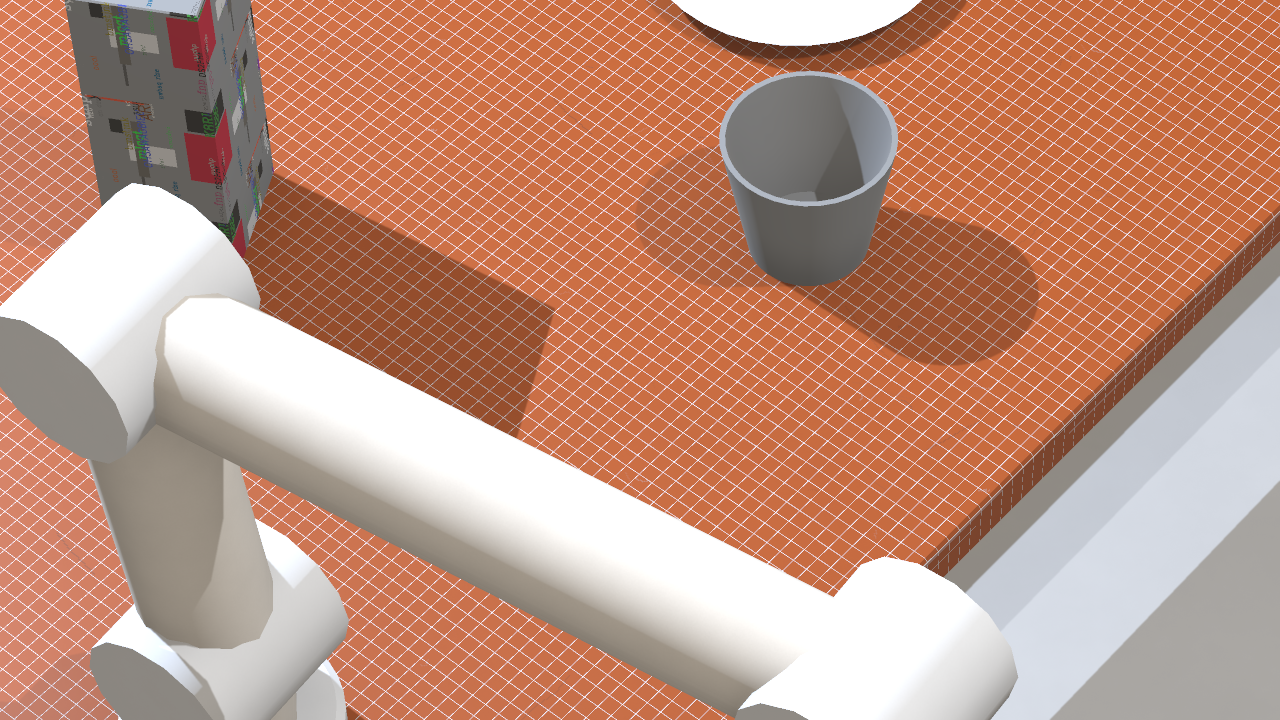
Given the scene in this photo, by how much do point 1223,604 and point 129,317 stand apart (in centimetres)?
137.4

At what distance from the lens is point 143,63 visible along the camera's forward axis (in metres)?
2.280

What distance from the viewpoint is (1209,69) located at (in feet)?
8.104

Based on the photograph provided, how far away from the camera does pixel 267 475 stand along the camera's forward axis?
196.3 cm

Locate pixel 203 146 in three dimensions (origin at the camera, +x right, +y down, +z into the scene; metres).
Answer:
(-0.215, -0.105, 2.320)

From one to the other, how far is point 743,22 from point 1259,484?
2.878 ft

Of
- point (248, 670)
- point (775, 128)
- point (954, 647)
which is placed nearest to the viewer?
point (954, 647)

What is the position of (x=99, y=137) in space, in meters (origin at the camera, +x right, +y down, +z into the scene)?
(-0.268, -0.110, 2.333)

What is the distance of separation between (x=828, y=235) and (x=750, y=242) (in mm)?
53

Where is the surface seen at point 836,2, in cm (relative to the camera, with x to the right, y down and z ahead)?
(10.4, -19.0, 250.1)

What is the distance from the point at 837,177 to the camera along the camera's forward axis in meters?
2.409

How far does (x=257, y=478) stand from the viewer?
7.614 ft

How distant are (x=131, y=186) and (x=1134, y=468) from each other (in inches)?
54.09

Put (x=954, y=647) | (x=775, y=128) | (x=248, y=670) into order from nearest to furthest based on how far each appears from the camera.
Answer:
1. (x=954, y=647)
2. (x=248, y=670)
3. (x=775, y=128)

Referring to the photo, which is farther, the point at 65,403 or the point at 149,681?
the point at 149,681

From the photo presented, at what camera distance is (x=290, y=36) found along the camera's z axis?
2502 millimetres

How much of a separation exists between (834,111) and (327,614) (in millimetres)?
417

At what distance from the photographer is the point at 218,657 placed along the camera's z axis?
2.104 m

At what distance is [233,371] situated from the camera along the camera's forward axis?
1.949 metres

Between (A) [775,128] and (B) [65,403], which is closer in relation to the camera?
(B) [65,403]

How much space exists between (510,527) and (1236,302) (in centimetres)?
149.5

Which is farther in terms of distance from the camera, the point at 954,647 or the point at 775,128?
the point at 775,128

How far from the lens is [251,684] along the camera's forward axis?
211.3cm
